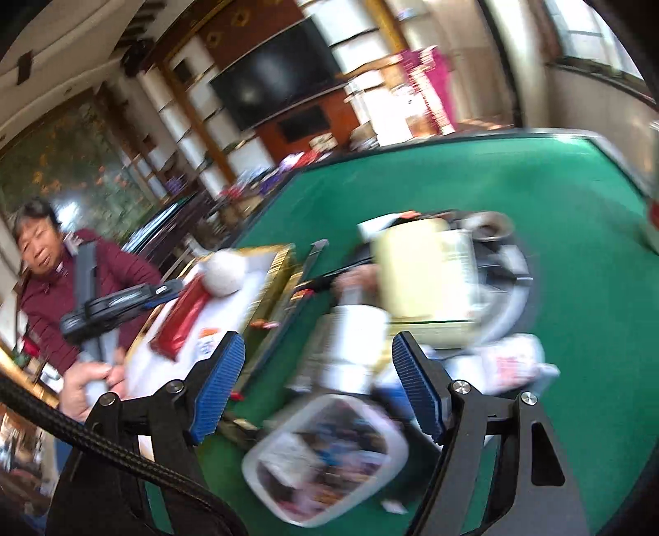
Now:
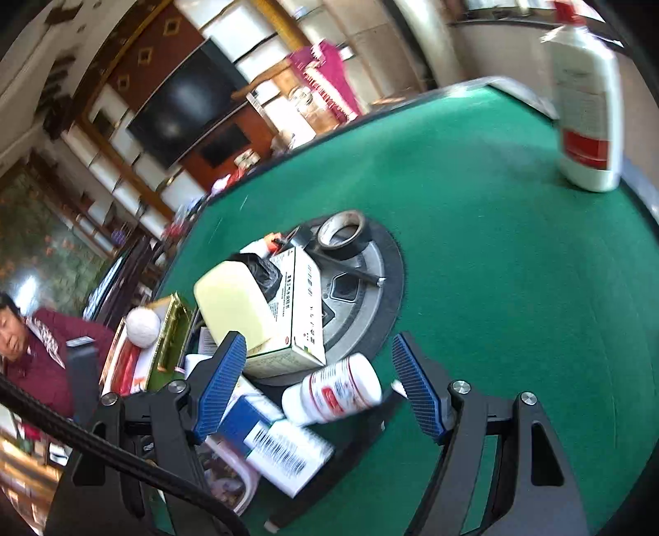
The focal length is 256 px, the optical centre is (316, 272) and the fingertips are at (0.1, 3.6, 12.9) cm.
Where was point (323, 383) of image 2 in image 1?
[496, 354]
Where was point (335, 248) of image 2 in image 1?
[484, 241]
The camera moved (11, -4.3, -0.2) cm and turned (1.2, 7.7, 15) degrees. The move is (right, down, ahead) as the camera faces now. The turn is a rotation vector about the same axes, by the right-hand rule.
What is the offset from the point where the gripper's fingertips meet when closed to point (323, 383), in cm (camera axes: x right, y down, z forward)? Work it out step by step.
Match in image 1: (496, 354)
Lens distortion: too large to triangulate
Depth ≈ 14.0 cm
Right of the camera ≈ 0.4 cm
Down from the camera ≈ 6.5 cm
From the fingertips = (right, down, depth) - fingertips = (0.4, 6.5, 14.0) - (0.1, 3.6, 12.9) = (0.3, 2.9, 1.1) cm
Between the fingers? no
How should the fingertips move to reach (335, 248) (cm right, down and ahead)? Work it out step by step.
Match in image 1: (484, 241)
Lens distortion: too large to triangulate
Depth ≈ 23.7 cm
Right of the camera = (x - centre x) · depth / focal length = (335 - 316) · 23.7 / 256 = 1.8 cm
Down from the camera = (y - centre y) · depth / focal length = (248 - 272) · 23.7 / 256 = -2.2 cm
From the fingertips = (right, down, depth) - fingertips = (1.8, -2.2, 23.7) - (0.1, 3.6, 12.9) = (1.7, -5.8, 10.8) cm
Between the fingers? no
